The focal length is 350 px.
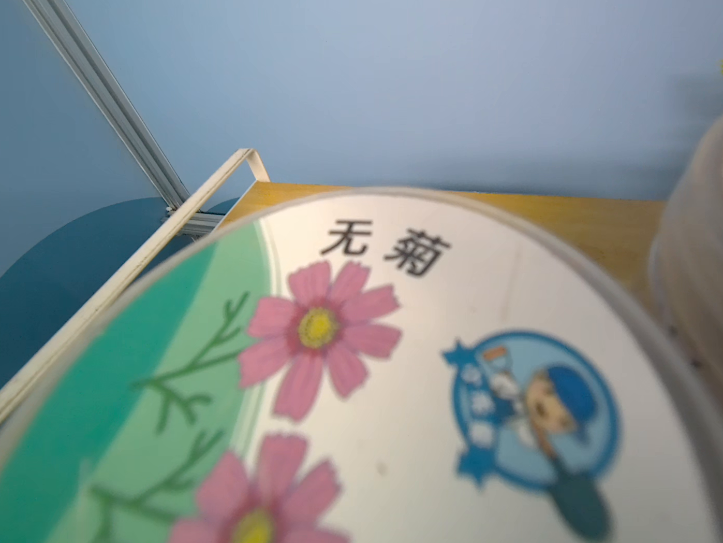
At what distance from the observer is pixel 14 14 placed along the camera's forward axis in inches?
18.87

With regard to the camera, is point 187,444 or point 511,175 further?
point 511,175

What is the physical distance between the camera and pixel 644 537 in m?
0.061

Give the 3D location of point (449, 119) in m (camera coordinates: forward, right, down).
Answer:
(0.414, 0.107, -0.170)

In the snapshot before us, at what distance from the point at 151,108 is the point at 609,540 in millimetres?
705

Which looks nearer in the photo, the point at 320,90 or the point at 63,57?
the point at 320,90

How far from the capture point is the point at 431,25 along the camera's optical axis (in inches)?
13.92

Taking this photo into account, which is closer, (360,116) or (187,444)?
(187,444)

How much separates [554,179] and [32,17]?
731mm

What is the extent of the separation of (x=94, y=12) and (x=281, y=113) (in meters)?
0.284

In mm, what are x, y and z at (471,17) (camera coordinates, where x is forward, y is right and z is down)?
(337, 108, -231)

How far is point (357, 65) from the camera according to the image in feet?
1.342

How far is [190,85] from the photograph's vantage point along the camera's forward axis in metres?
0.518

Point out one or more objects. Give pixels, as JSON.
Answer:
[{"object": "seed container", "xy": [360, 378]}]

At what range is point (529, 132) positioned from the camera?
0.393 m

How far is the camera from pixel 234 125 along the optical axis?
54.1 cm

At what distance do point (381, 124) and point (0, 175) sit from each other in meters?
0.516

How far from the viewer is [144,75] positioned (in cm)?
53.6
